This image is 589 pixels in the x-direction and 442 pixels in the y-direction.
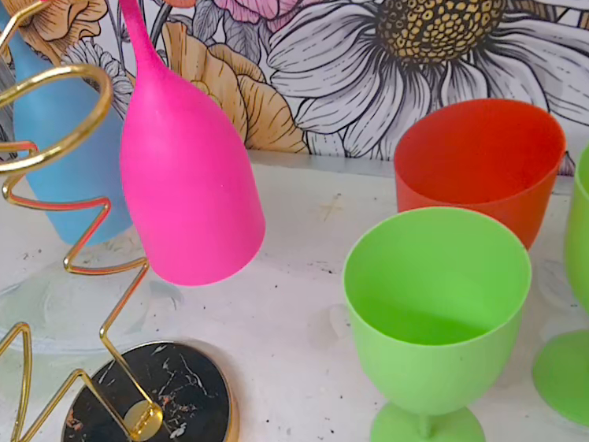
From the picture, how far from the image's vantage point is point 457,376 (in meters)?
0.26

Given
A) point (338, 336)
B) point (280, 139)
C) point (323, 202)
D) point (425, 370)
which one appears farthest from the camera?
point (280, 139)

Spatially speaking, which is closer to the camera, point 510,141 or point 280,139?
point 510,141

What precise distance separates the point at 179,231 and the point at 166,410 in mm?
174

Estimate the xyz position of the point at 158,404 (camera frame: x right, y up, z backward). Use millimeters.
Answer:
(-113, -142, -412)

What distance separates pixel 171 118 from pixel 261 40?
343 millimetres

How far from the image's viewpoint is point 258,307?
0.49 m

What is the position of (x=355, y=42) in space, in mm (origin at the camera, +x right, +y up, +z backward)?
(50, 149, -564)

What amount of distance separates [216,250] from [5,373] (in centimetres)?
33.0

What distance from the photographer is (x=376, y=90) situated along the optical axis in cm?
58.5

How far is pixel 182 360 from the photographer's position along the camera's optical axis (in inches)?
17.29

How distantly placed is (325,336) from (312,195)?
0.570ft

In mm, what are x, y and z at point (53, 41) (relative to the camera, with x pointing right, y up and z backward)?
(-330, 224, -729)

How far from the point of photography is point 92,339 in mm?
502

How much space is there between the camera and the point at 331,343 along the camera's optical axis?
1.484 ft

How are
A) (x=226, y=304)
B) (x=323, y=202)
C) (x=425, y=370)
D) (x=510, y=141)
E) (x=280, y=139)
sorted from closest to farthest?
(x=425, y=370) < (x=510, y=141) < (x=226, y=304) < (x=323, y=202) < (x=280, y=139)

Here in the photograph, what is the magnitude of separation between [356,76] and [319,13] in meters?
0.07

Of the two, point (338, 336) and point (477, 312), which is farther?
point (338, 336)

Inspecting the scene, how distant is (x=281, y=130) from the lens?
2.183 ft

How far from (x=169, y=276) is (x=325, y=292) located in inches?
7.65

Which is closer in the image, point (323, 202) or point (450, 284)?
point (450, 284)

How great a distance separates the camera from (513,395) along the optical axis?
1.304ft

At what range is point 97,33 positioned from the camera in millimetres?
688
